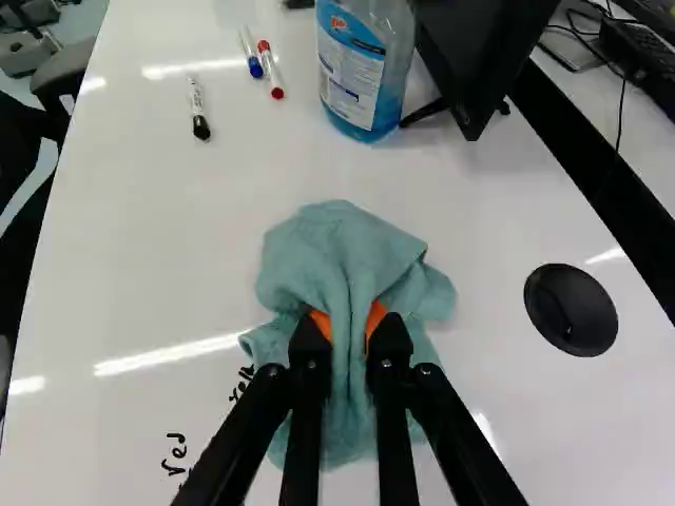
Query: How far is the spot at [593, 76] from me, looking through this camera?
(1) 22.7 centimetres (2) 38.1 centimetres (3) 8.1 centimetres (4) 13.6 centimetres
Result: (2) 38.1 centimetres
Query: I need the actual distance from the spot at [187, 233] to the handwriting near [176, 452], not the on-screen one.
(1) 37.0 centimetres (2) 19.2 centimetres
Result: (2) 19.2 centimetres
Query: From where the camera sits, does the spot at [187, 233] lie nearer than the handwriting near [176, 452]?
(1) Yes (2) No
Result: (2) No
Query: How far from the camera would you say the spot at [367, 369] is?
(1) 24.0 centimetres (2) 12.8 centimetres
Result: (2) 12.8 centimetres
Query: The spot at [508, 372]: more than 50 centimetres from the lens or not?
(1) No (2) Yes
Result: (1) No
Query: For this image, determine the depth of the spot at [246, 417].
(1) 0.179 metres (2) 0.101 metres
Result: (2) 0.101 metres
